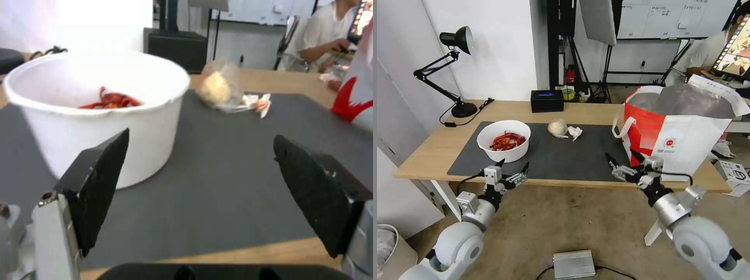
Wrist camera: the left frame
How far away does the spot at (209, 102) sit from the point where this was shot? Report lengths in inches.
It's 17.0 in away.

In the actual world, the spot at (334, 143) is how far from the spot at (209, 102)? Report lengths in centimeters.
Estimated: 26.6 cm.

